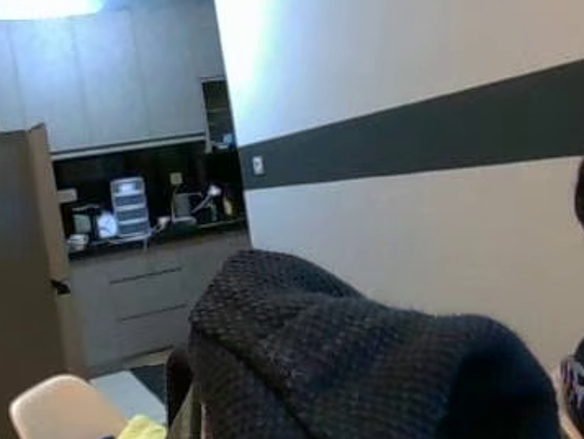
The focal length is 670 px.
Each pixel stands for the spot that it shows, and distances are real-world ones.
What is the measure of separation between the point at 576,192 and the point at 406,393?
3.342ft

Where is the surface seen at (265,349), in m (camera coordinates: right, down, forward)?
(-0.003, 0.014, 0.071)

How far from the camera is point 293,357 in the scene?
0.228ft

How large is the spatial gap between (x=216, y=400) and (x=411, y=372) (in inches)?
0.80

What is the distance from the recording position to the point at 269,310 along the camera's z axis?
7.7cm

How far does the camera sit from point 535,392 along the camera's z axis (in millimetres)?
83

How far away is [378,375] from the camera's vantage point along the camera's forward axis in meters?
0.070

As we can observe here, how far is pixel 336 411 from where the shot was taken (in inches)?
2.59

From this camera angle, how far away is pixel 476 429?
0.275 feet

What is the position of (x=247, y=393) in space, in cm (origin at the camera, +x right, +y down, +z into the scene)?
(-0.5, 1.8, 6.9)

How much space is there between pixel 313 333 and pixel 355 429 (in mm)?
12

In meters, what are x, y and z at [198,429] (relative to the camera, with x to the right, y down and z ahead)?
(-0.011, 0.024, 0.076)

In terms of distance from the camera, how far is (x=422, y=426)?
67 millimetres

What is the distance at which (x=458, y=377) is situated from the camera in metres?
0.080

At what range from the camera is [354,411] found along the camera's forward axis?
6.6cm

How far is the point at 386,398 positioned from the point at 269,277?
0.081 ft
